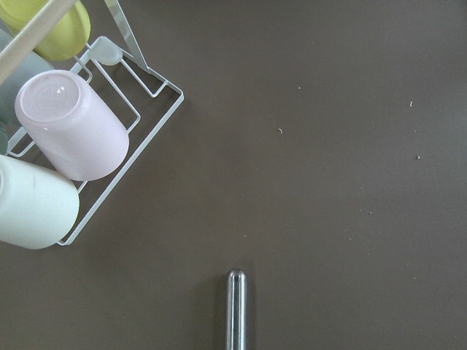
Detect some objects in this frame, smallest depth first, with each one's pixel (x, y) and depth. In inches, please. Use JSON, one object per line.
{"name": "pink cup", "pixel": [71, 125], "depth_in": 10.2}
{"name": "white cup", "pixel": [39, 206], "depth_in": 10.7}
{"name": "light blue cup", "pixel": [33, 64], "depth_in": 12.0}
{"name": "yellow cup", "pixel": [70, 35], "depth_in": 12.9}
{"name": "white metal rack", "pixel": [134, 55], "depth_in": 16.0}

